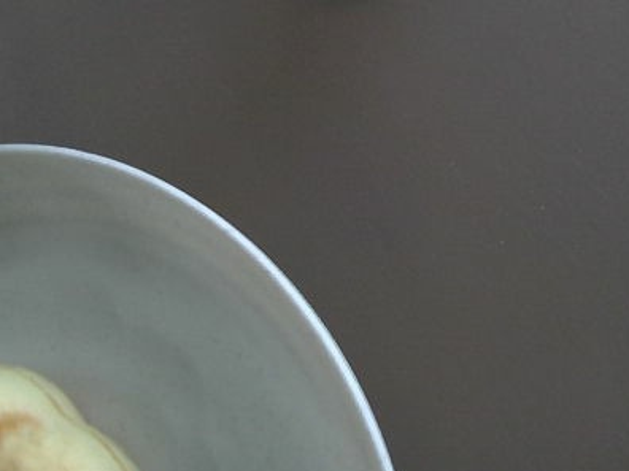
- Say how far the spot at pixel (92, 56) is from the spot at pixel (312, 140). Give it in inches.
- About 6 in.
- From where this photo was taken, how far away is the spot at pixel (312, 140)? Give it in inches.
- About 16 in.
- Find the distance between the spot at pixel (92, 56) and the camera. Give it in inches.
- About 18 in.
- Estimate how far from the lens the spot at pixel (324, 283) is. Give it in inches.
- About 15 in.
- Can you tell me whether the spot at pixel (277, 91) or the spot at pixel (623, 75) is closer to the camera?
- The spot at pixel (623, 75).
